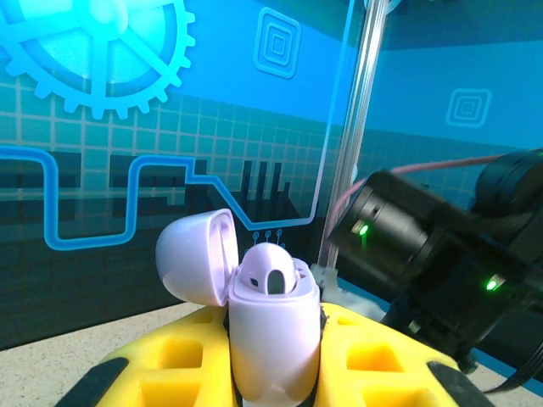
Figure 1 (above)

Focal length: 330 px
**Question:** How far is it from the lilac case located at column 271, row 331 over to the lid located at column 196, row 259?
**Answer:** The distance is about 2.1 centimeters.

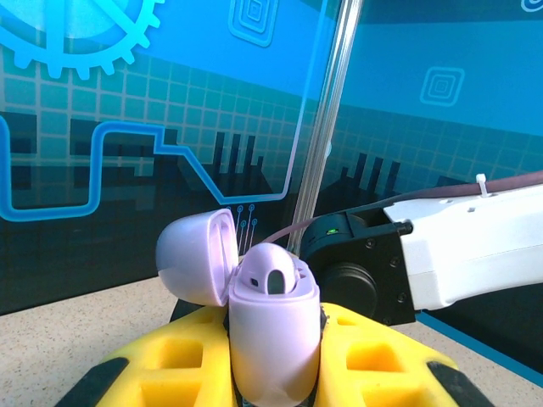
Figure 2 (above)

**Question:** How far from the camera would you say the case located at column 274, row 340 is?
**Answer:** Roughly 6.3 centimeters from the viewpoint.

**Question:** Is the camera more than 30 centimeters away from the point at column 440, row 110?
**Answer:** Yes

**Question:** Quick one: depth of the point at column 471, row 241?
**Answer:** Around 17.9 centimeters.

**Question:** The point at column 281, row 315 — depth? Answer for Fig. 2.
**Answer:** Somewhere near 6.2 centimeters.

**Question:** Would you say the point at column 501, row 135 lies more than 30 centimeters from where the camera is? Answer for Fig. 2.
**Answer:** Yes

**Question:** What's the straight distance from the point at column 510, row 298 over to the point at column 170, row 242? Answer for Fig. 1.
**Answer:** Around 21.8 centimeters.

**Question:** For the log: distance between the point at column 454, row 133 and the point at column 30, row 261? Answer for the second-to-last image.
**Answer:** About 80.6 centimeters.

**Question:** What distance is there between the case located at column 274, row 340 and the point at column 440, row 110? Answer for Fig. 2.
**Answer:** ~75.1 centimeters

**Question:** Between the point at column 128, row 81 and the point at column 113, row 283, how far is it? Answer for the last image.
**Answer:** Looks like 35.1 centimeters.

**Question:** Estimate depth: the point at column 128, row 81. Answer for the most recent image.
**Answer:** Around 51.0 centimeters.

